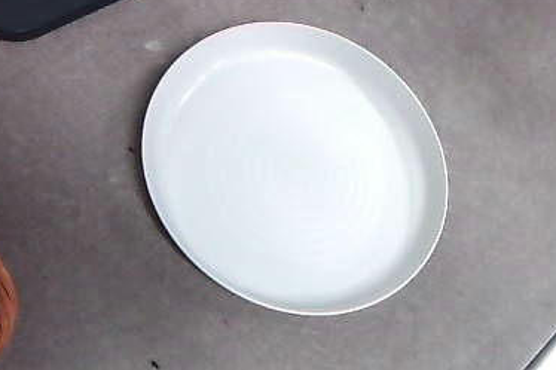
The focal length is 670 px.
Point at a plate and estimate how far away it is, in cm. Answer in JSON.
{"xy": [296, 165], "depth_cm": 41.5}
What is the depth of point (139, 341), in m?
0.36
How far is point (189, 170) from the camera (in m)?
0.39
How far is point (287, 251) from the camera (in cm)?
39.7
